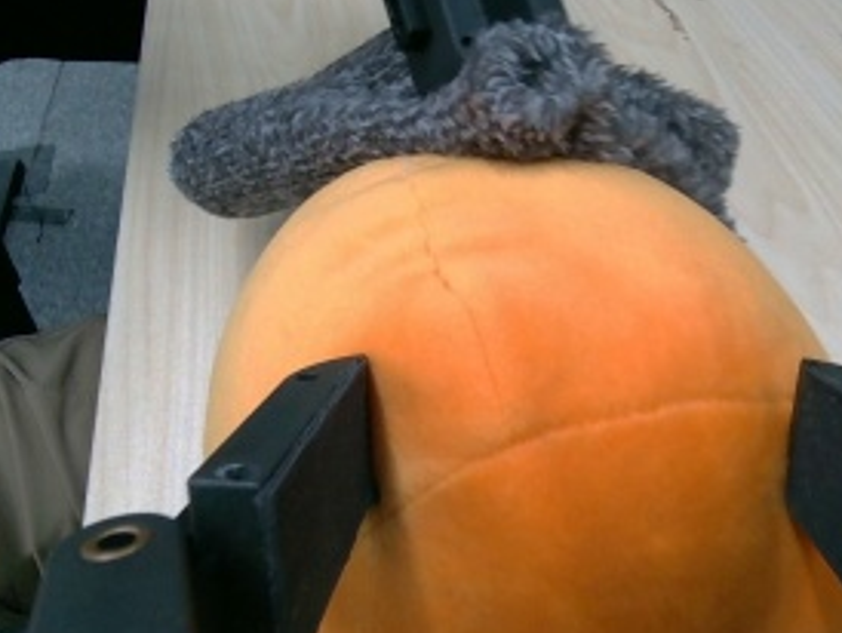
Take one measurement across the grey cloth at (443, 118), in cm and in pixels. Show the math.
Physical size ≈ 14.7 cm
Edge pixels: (198, 117), (727, 120)
Size in pixels = sqrt((727 - 198)^2 + (120 - 117)^2) = 529 px
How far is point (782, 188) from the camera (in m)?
0.270
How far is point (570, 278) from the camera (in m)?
0.092
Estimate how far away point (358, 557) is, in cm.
9.1
